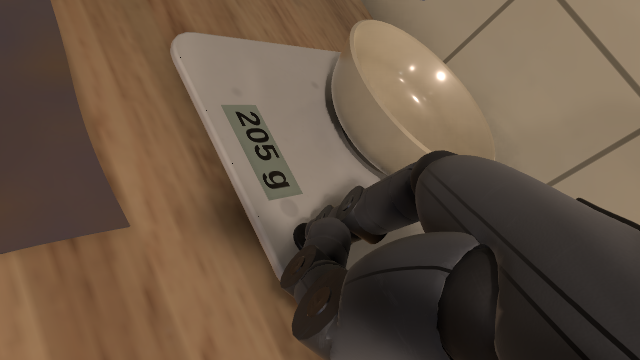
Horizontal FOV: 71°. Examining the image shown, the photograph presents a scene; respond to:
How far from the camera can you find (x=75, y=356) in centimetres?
15.3

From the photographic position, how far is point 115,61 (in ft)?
0.775

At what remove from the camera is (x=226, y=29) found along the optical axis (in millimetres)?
312

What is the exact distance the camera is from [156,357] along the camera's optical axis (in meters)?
0.168

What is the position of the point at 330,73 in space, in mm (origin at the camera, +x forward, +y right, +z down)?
(327, 8, -78)

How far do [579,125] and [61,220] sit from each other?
371 millimetres

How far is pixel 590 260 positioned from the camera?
2.63 inches

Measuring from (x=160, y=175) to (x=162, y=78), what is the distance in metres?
0.066

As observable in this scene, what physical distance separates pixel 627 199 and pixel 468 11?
21.1 centimetres

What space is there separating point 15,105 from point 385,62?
23.0 centimetres

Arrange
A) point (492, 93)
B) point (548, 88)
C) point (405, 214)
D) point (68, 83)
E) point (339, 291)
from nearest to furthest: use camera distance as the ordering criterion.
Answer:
point (339, 291), point (405, 214), point (68, 83), point (548, 88), point (492, 93)

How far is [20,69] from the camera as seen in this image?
7.85 inches

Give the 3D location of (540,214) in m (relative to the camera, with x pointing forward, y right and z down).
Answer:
(0.082, 0.040, 0.006)

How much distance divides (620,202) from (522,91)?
11.9 cm

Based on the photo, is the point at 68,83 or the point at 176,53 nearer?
the point at 68,83

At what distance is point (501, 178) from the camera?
0.331 feet

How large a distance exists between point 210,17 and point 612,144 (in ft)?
1.049

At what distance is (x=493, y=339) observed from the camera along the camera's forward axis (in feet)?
0.253

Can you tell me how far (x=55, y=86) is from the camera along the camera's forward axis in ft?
0.671

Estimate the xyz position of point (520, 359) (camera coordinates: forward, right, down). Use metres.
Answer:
(0.067, 0.030, 0.027)

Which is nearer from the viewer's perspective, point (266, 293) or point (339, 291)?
point (339, 291)

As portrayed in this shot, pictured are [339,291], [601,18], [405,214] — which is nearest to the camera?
[339,291]

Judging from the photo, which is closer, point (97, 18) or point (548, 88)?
point (97, 18)
